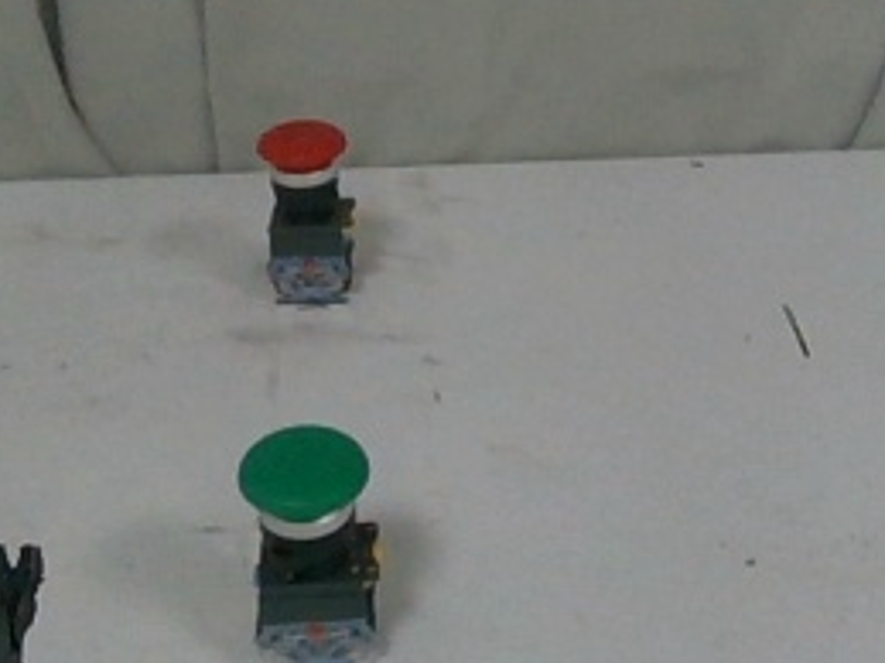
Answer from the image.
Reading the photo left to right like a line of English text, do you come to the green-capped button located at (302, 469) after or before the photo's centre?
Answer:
before
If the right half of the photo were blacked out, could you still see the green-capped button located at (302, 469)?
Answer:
yes
